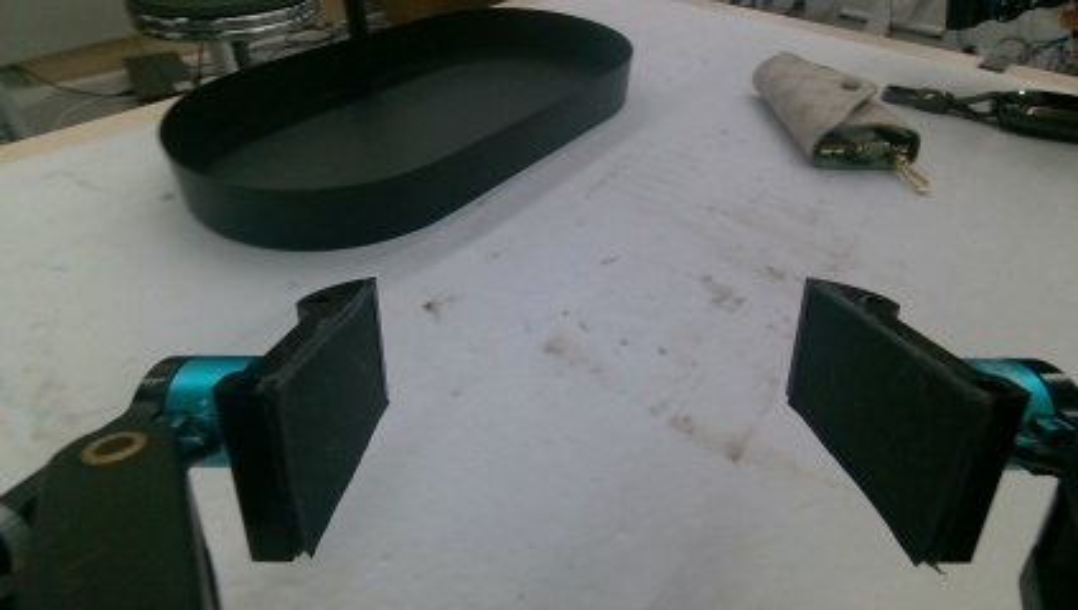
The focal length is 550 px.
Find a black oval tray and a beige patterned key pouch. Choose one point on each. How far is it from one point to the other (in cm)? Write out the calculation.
Black oval tray: at (331, 146), depth: about 30.0 cm
Beige patterned key pouch: at (847, 133), depth: about 29.9 cm
Gap across the image: about 28.2 cm
Depth gap = 30.0 - 29.9 = 0.1 cm
Distance = sqrt(gap across the image^2 + depth gap^2) = sqrt(28.2^2 + 0.1^2) = 28.2 cm
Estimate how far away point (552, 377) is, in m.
0.187
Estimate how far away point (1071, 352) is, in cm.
20.5
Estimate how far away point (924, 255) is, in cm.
25.1
